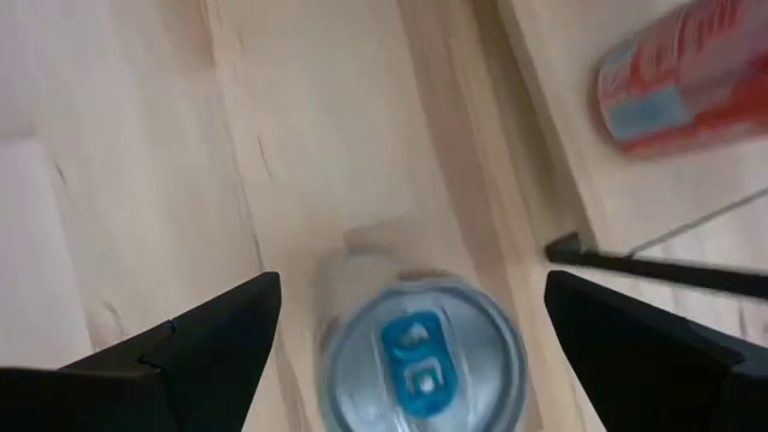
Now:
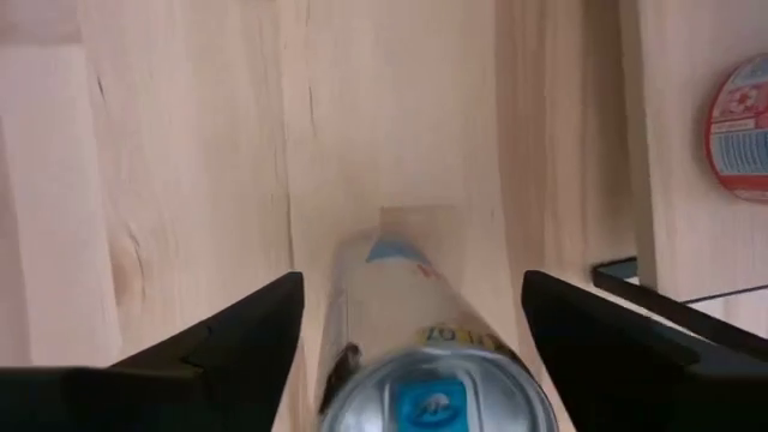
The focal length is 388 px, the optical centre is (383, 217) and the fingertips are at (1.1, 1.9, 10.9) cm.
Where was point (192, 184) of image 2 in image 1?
[162, 244]
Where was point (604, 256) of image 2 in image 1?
[551, 237]
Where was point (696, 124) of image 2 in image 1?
[589, 108]
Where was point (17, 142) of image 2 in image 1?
out of view
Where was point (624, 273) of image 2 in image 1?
[572, 246]
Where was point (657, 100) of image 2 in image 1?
[557, 100]
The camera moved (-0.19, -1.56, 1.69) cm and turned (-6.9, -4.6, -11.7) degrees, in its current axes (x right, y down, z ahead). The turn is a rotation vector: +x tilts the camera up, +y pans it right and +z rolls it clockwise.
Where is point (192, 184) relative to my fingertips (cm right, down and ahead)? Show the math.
Same point in image 1: (162, 244)
Lens distortion: small
Without the rotation = (162, 244) rotated by (6.9, 4.6, 11.7) degrees = (204, 157)
Disparity in y = 157 − 184 = -27 px
Pixels from centre = 157 − 217 = -60 px
Depth = (focal length × move down − pixels from centre × move ahead) / disparity = (388 × (-1.56) − (-60) × 1.69) / (-27) = (-605.28 − (-101.4)) / (-27) = -503.88 / (-27) = 18.7 cm
Right of the camera = (x − centre x) × depth / focal length = (192 − 383) × 18.7 / 388 = -9.2 cm
Down from the camera = (y − centre y) × depth / focal length = (184 − 217) × 18.7 / 388 = -1.6 cm
From the fingertips = (right, down, depth) − fingertips = (-9.2, -1.6, 18.7) − (1.1, 1.9, 10.9) = (-10.3, -3.5, 7.8) cm
Between the fingers? no
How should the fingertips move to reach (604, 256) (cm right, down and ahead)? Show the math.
Same point in image 1: (551, 237)
Lens distortion: small
Without the rotation = (551, 237) rotated by (6.9, 4.6, 11.7) degrees = (585, 229)
Disparity in y = 229 − 256 = -27 px
Pixels from centre = 229 − 217 = 12 px
Depth = (focal length × move down − pixels from centre × move ahead) / disparity = (388 × (-1.56) − 12 × 1.69) / (-27) = (-605.28 − 20.28) / (-27) = -625.56 / (-27) = 23.2 cm
Right of the camera = (x − centre x) × depth / focal length = (604 − 383) × 23.2 / 388 = 13.2 cm
Down from the camera = (y − centre y) × depth / focal length = (256 − 217) × 23.2 / 388 = 2.3 cm
From the fingertips = (right, down, depth) − fingertips = (13.2, 2.3, 23.2) − (1.1, 1.9, 10.9) = (12.1, 0.4, 12.3) cm
Between the fingers? no
